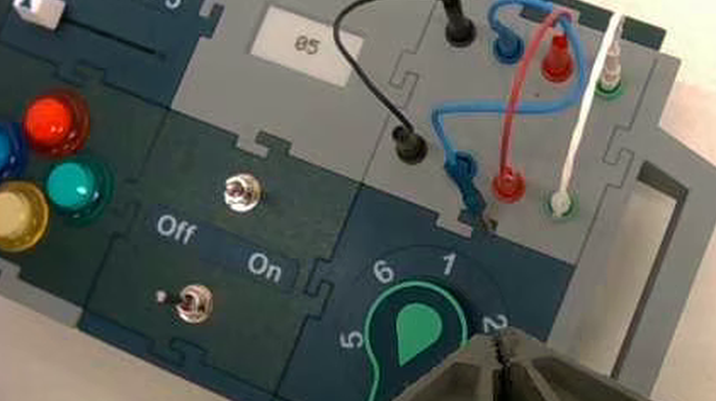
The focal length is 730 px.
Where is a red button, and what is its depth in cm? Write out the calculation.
Location: (53, 124)
Opposite edges: (56, 90), (56, 155)
Apparent size = 155 - 90 = 65 px
Physical size ≈ 3.1 cm
Distance from the camera = focal length × physical size / apparent size = 730 × 3.1 / 65 = 34.8 cm
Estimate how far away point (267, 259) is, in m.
0.322
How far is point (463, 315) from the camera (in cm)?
29.2
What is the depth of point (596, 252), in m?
0.307
